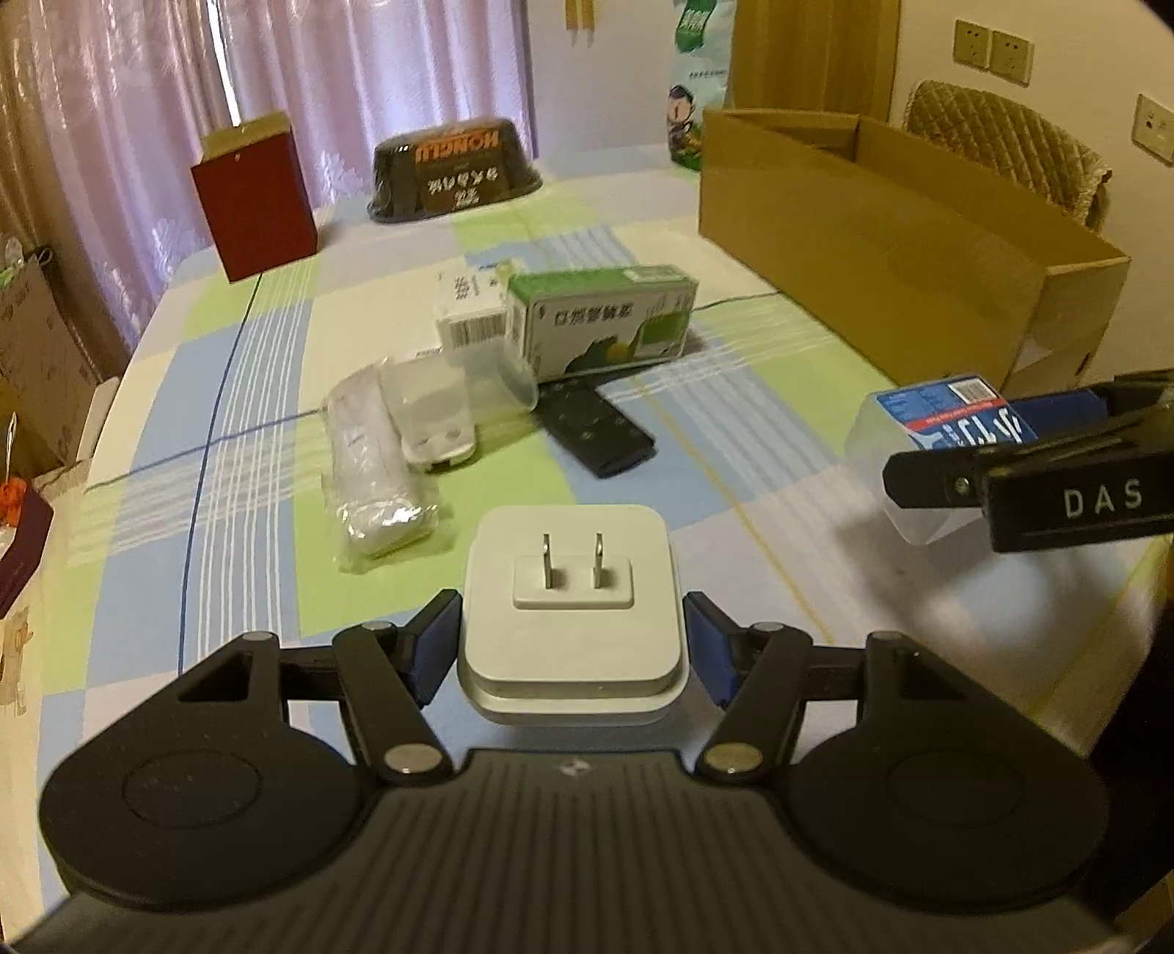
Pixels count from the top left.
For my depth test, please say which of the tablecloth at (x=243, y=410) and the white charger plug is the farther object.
The tablecloth.
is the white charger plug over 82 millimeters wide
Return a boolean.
False
